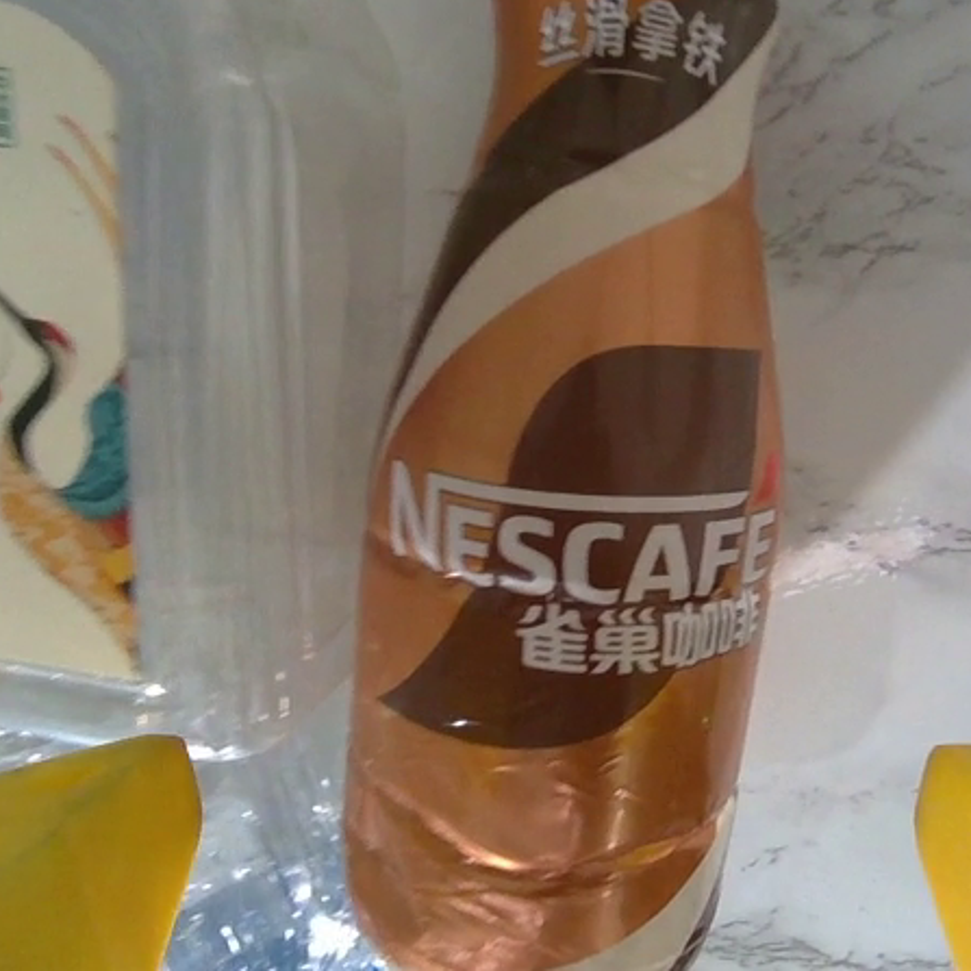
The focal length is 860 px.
axial distance tip to the brown bottle at (576,539): 12 mm
offset from gripper axis to the brown bottle at (576,539): right: 2 mm, up: 24 mm
